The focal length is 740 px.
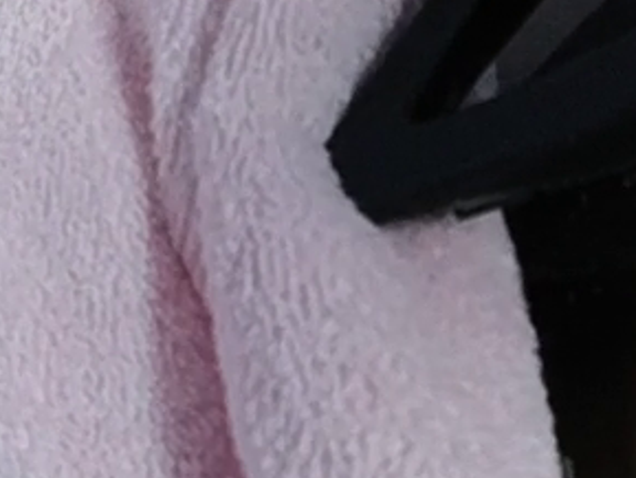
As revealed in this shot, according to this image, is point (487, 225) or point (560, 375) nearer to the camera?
point (487, 225)

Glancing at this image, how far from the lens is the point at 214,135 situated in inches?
3.74

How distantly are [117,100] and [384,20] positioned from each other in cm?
4.0

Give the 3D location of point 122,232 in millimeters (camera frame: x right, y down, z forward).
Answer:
(-27, -1, 101)

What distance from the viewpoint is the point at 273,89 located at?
0.095 meters

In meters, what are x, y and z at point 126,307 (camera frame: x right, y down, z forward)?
(-0.026, 0.009, 0.098)

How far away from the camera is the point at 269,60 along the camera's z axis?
0.314ft

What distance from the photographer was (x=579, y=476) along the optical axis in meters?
0.111

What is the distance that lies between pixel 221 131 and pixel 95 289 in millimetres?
27

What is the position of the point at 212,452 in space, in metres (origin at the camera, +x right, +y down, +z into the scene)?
(-0.014, 0.027, 0.091)

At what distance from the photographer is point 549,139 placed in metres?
0.077

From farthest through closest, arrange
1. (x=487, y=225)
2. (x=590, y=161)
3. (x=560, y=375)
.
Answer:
1. (x=560, y=375)
2. (x=487, y=225)
3. (x=590, y=161)

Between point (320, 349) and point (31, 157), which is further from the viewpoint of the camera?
point (31, 157)

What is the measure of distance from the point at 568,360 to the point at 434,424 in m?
0.051

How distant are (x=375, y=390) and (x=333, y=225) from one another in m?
0.021

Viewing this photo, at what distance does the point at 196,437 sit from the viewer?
92 millimetres

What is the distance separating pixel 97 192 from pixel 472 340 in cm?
5.6

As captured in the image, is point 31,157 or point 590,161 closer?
point 590,161

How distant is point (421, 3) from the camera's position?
0.335 ft

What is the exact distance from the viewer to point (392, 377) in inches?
3.16

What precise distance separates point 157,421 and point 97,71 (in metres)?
0.052

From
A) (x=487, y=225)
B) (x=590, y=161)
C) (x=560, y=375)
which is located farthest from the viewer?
(x=560, y=375)

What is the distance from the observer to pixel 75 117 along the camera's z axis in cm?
10.6
